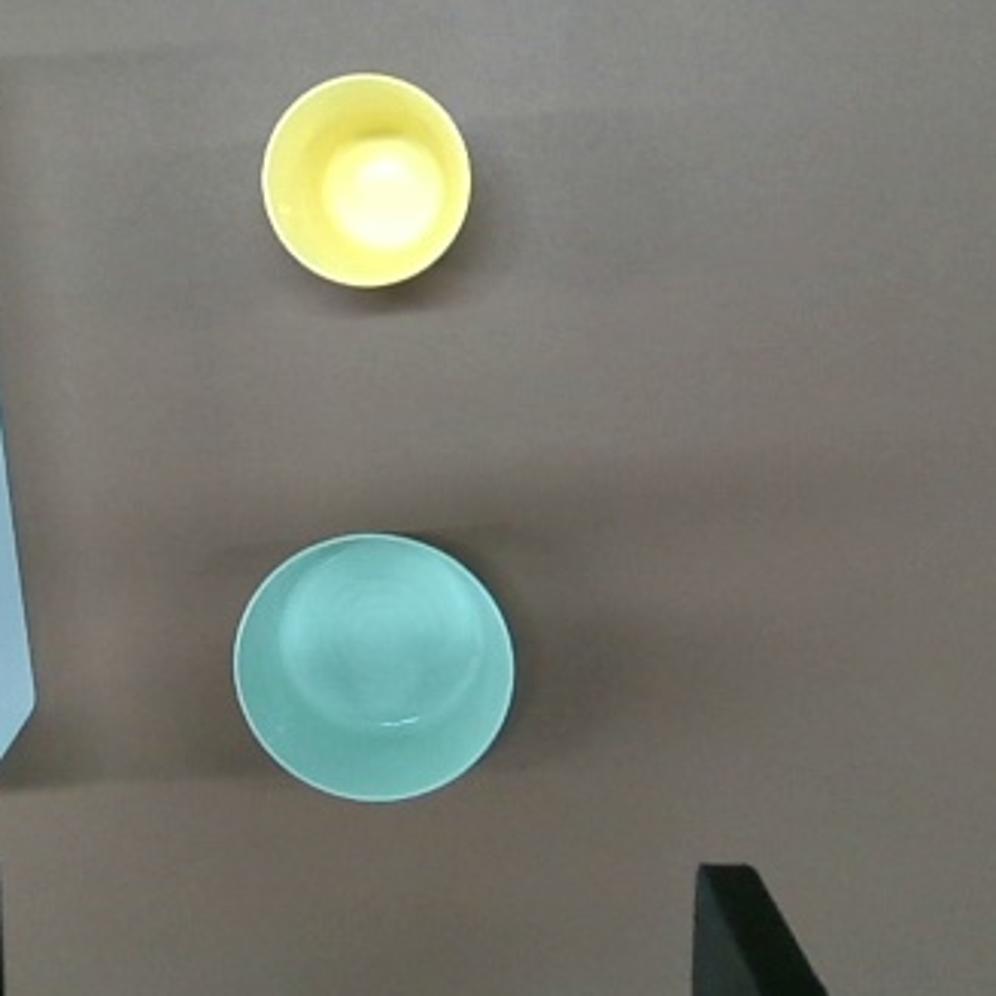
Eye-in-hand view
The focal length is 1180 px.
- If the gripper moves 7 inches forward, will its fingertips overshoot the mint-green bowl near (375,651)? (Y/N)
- N
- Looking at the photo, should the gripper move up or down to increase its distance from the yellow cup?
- down
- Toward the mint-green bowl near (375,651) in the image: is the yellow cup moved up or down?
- down
